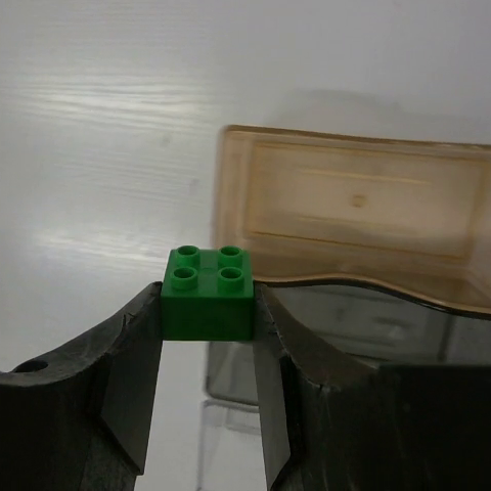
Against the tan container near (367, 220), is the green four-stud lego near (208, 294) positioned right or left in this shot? Left.
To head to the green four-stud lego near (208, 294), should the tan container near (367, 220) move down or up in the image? Down.
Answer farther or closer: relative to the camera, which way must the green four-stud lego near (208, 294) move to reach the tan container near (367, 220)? Farther.
